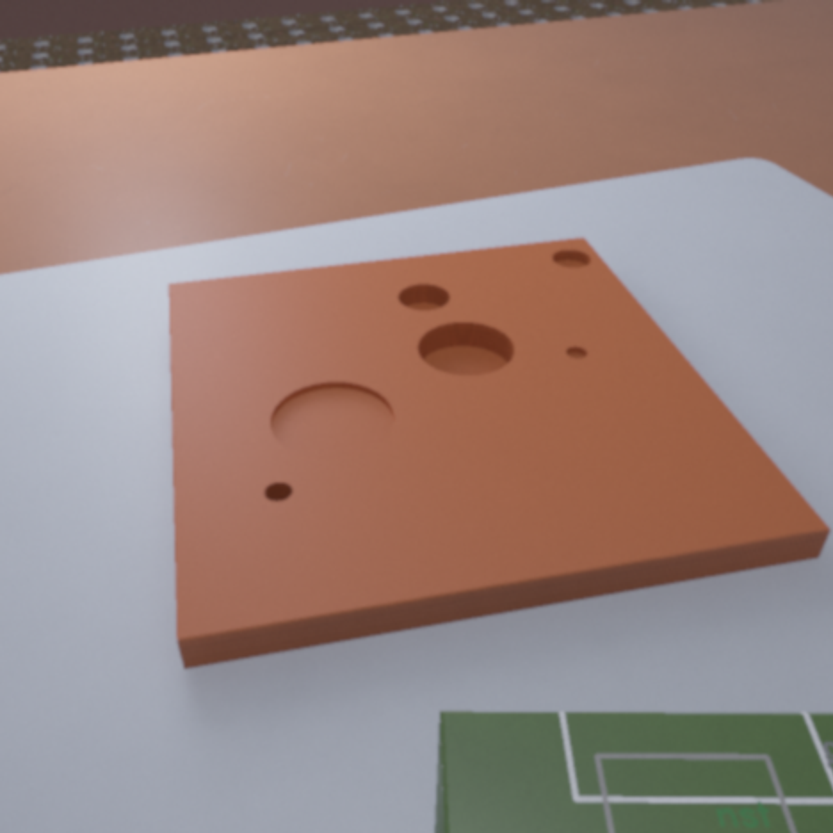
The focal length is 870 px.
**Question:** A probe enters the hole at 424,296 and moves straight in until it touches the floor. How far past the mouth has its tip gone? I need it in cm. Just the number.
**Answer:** 1

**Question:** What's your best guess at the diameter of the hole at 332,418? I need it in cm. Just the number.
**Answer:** 5

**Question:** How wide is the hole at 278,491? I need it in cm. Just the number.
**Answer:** 1

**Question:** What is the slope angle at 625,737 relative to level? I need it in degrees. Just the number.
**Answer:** 0

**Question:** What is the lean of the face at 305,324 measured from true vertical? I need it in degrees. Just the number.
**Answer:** 90

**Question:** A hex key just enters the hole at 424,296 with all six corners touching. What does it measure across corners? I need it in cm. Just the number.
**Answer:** 2

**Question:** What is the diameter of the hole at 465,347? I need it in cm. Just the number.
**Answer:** 4

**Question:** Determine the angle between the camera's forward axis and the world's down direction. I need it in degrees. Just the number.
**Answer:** 52

